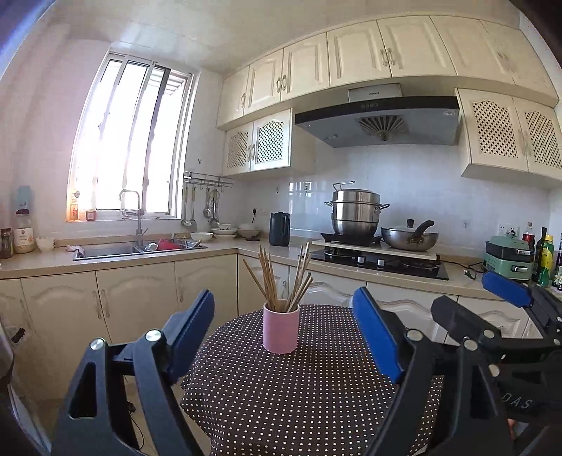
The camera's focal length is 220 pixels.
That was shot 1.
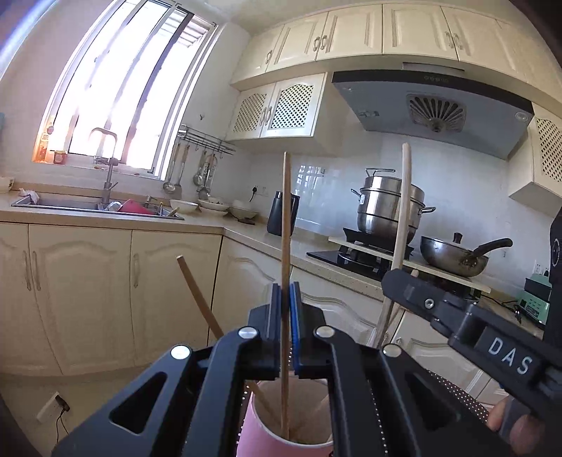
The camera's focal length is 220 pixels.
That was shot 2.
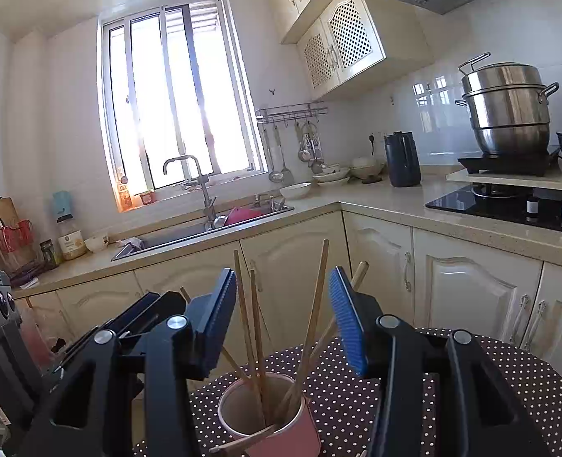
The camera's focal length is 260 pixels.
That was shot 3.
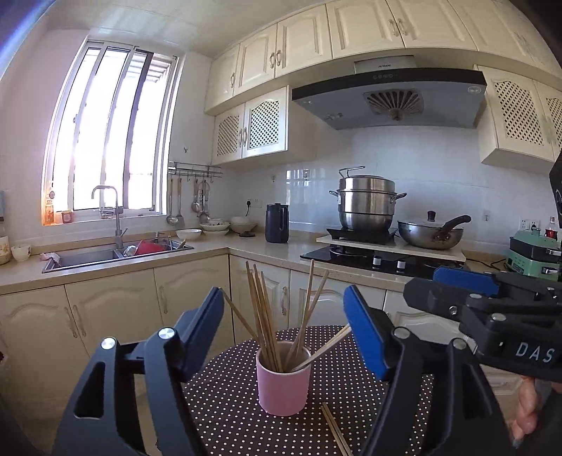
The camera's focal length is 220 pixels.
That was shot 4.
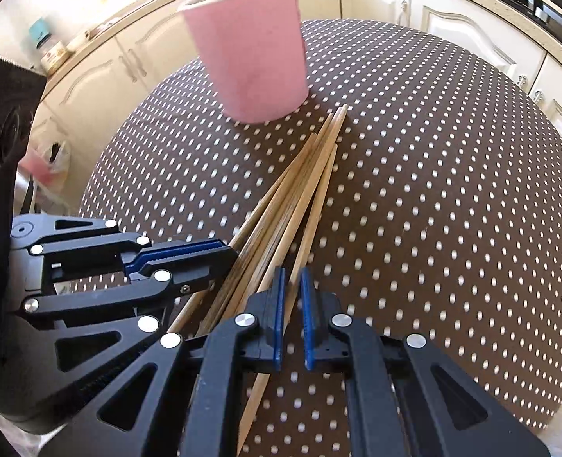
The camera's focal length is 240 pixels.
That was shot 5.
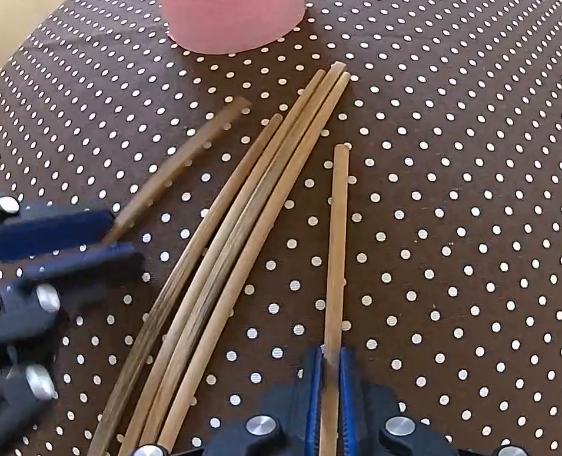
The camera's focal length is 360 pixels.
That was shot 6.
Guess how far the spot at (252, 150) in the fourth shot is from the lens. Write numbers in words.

one hundred thirty-two centimetres

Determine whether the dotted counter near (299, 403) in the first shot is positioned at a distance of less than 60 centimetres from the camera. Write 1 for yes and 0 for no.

1

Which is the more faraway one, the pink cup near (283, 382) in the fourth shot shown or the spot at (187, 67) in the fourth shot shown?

the spot at (187, 67) in the fourth shot shown

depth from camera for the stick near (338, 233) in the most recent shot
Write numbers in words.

twelve centimetres

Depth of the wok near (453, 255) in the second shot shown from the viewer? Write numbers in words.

fifty-five centimetres

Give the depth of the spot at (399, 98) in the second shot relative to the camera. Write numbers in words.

sixty-nine centimetres

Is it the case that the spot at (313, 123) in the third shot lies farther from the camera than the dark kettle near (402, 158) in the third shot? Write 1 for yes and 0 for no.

1

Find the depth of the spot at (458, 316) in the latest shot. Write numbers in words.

eleven centimetres

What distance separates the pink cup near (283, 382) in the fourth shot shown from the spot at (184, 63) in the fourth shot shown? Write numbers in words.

two hundred centimetres

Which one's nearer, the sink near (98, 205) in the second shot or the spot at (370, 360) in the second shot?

the spot at (370, 360) in the second shot

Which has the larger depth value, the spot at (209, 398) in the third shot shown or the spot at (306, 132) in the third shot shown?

the spot at (306, 132) in the third shot shown

